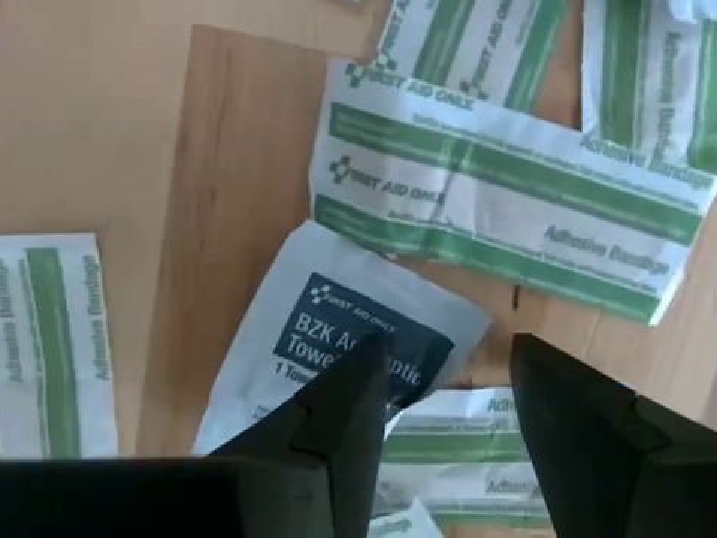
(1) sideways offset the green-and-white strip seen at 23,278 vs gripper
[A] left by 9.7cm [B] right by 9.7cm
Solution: A
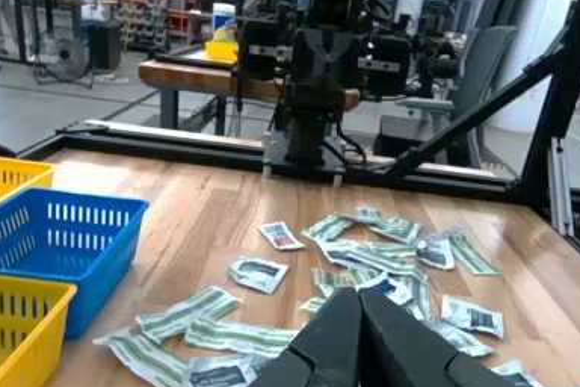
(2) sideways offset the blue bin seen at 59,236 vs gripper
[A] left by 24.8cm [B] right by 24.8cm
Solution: A
